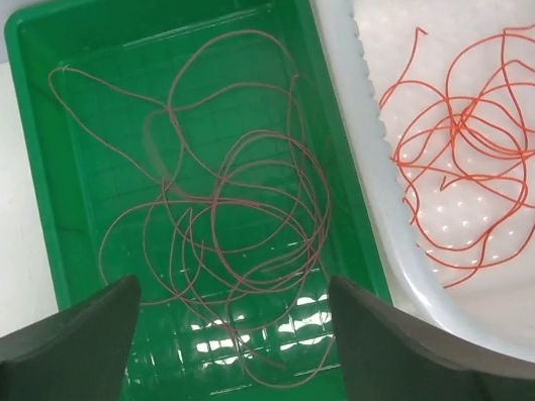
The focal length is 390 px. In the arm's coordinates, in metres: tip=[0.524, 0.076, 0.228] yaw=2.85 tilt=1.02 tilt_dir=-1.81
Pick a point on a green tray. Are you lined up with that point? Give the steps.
Green tray: at (189, 396)
Spot straight below the gripper: (250, 292)
Gap right in the picture ≈ -0.055 m
Gap up in the picture ≈ -0.092 m
Picture right, in the arm's axes = (cos(yaw), sin(yaw)) = (cos(2.85), sin(2.85)) = (-0.958, 0.287)
Picture up, in the arm's axes = (-sin(yaw), cos(yaw)) = (-0.287, -0.958)
Move = gap right × picture right + gap up × picture up = -0.055 × (-0.958, 0.287) + (-0.092) × (-0.287, -0.958) = (0.079, 0.072) m
Goal = tip + move = (0.524, 0.076) + (0.079, 0.072) = (0.603, 0.148) m
Distance to move = √(0.079² + 0.072²) = 0.107 m
Lined up (within 0.02 m)? 0.107 ≥ 0.02, so no
